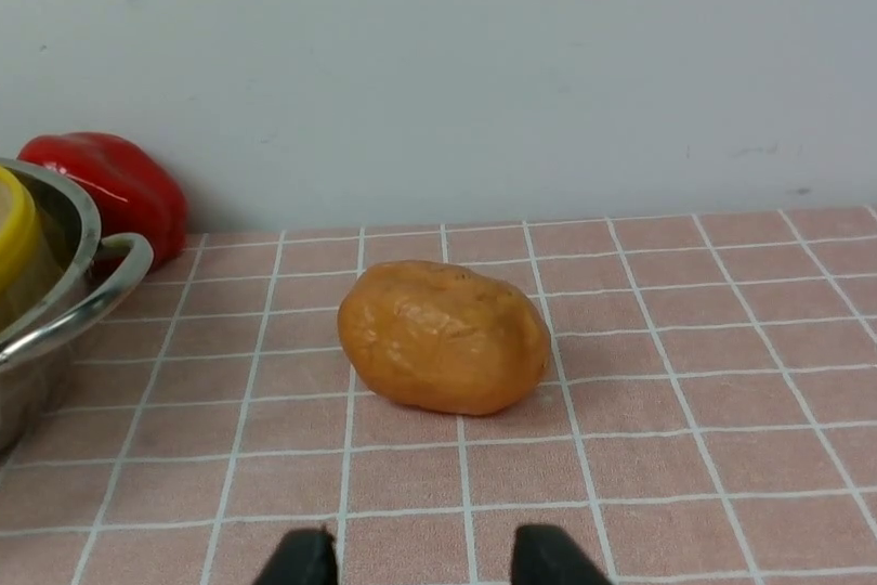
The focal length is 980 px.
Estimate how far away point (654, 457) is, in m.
0.382
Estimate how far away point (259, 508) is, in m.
0.379
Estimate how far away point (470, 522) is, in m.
0.360
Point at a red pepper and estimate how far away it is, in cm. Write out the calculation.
Position in the image: (133, 189)
Edges: (58, 134), (183, 245)
Size in the image = sqrt((183 - 58)^2 + (245 - 134)^2) = 167 px
True size ≈ 8.8 cm
Distance from the camera = focal length * true size / size in the image = 980 * 8.8 / 167 = 51.6 cm
